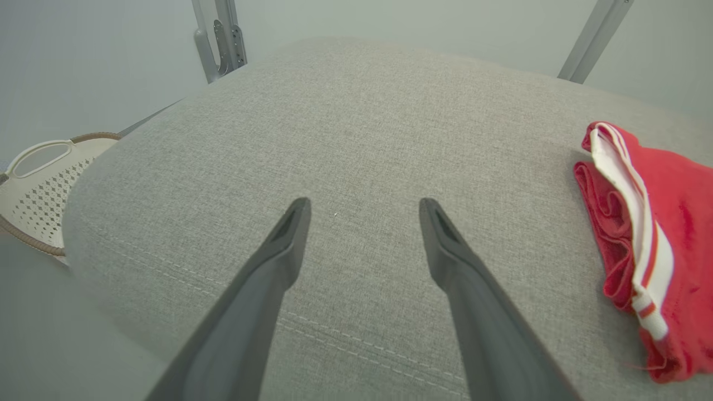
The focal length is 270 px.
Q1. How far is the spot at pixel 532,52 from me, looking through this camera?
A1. 66.1cm

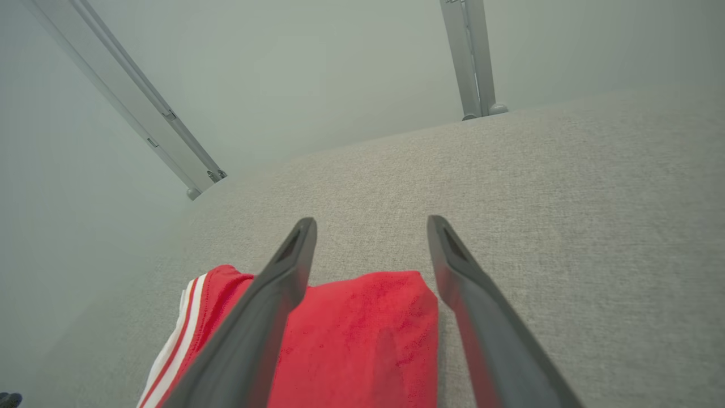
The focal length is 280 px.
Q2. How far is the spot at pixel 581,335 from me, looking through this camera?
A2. 13.8cm

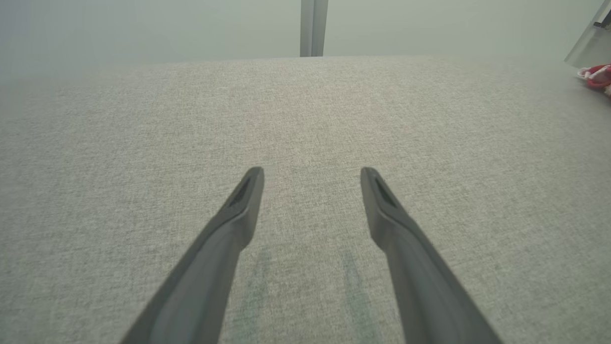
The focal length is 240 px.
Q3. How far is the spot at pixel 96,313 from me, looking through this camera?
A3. 11.5cm

